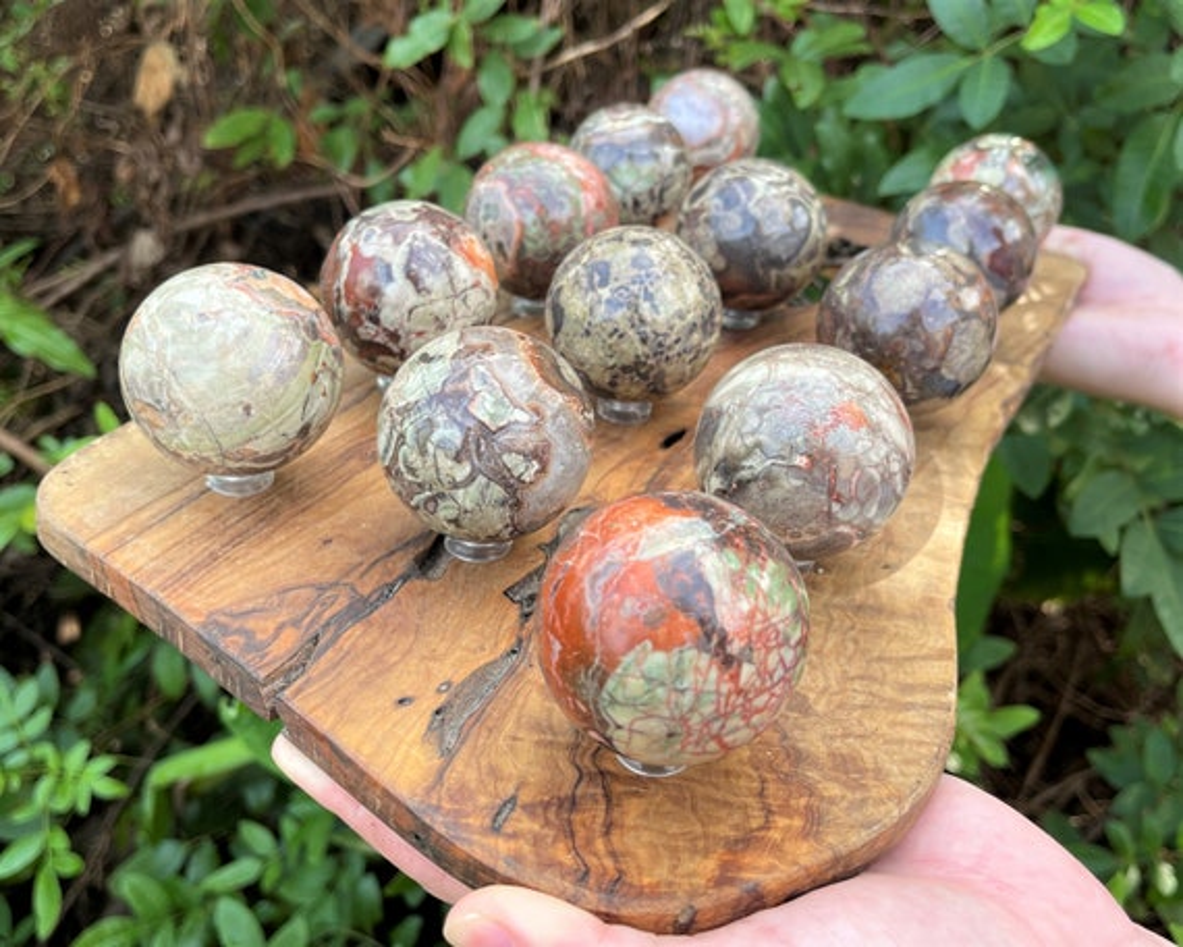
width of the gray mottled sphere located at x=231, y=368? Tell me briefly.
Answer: I'd put it at 1.8 inches.
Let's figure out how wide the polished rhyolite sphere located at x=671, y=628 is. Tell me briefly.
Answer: Just about 1.9 inches.
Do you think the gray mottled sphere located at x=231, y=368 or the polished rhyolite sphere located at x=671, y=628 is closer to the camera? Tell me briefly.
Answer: The polished rhyolite sphere sits closer.
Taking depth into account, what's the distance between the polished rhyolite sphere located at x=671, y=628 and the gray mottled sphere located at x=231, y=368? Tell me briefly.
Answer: 4.5 inches or so.
